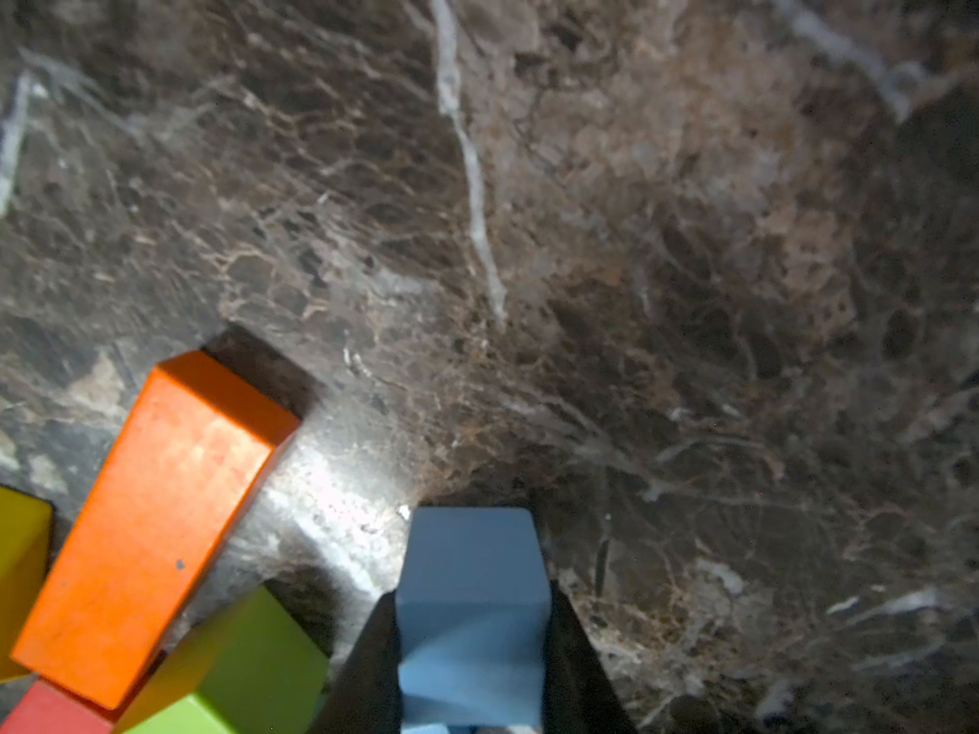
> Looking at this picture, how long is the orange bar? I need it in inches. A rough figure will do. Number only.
4
